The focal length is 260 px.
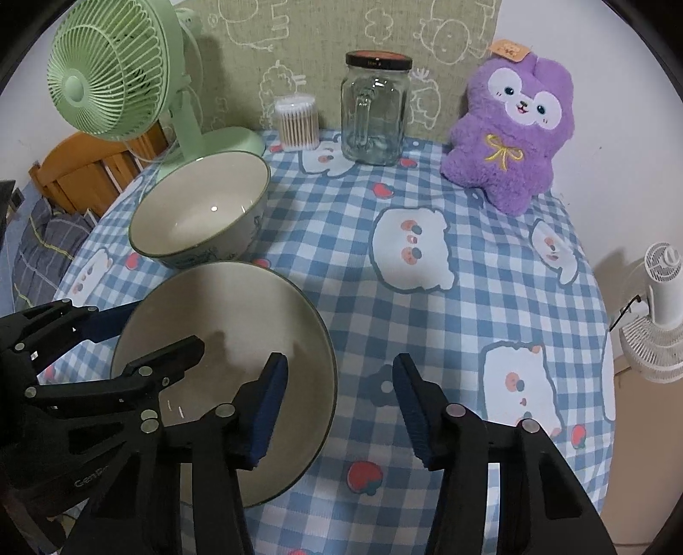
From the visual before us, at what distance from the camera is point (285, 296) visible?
130mm

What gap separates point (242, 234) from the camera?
0.558 feet

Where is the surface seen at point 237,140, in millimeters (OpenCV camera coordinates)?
(-146, -218, 308)

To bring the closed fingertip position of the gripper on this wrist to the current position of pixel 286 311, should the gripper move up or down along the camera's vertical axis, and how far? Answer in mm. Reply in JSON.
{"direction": "up", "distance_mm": 28}

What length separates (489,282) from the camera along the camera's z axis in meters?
0.21

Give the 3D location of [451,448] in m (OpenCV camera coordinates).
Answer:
(0.032, 0.045, 0.061)

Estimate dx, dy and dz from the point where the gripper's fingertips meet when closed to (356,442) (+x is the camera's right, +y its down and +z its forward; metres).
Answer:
(0.010, 0.059, 0.020)

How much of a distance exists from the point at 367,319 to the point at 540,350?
0.512 feet

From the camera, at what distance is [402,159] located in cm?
30.3

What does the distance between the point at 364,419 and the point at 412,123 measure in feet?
1.22

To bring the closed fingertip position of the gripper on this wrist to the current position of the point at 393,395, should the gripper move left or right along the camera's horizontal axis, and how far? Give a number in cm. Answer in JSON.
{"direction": "right", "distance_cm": 3.5}

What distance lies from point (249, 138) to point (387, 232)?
24.8cm

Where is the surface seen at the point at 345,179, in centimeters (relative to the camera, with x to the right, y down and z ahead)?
(0.6, -12.8, 27.8)

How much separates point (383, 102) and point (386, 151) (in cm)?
6.7

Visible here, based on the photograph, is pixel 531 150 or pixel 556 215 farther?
pixel 556 215

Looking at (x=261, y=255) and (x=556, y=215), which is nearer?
(x=261, y=255)

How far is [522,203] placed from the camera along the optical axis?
0.24 meters

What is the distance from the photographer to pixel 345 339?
18.5 centimetres

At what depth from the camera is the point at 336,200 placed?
259 mm

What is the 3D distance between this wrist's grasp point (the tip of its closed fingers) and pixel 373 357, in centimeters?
5.4

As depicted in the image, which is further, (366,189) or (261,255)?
(366,189)

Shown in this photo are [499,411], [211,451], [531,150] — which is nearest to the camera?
[211,451]

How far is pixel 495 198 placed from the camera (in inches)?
9.90

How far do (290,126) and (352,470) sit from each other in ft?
1.19

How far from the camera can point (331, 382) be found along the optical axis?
10.3 cm

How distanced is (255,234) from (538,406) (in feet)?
0.87

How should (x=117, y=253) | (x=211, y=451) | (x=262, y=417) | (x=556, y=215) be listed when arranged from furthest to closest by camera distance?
(x=556, y=215) > (x=117, y=253) > (x=262, y=417) > (x=211, y=451)
